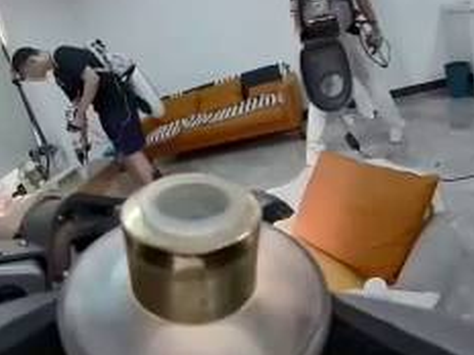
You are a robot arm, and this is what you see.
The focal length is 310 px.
the shiny brass-coloured metal collar @ <193, 260> width:
2.7 centimeters
depth of the container @ <193, 353>:
5.9 centimeters
